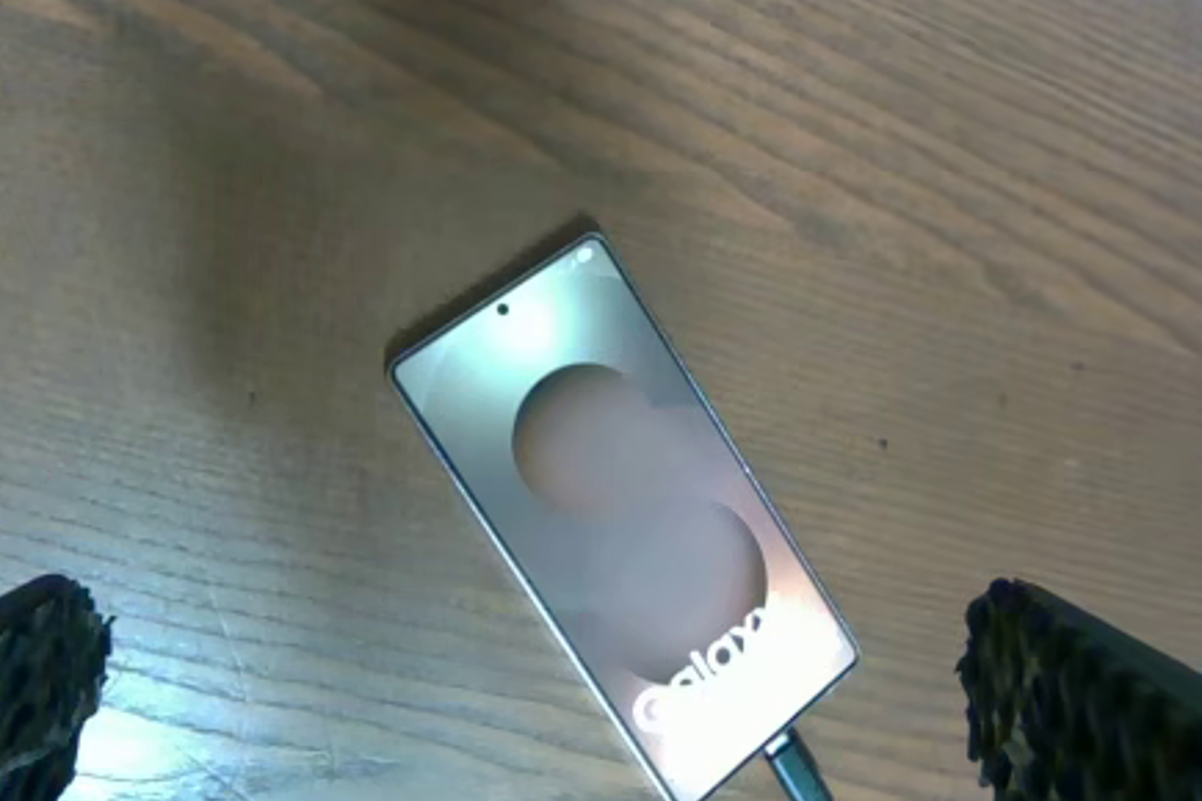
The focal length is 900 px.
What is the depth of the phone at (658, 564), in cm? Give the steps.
Real span ≈ 16.0 cm
Opposite edges: (487, 292), (767, 739)
Span in the image = √((767 - 487)² + (739 - 292)²) = 527 px
Depth = focal length × real span / span in the image = 900 × 16.0 / 527 = 27.3 cm
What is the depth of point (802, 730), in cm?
28.7
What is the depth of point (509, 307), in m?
0.263
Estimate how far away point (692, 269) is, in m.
0.293
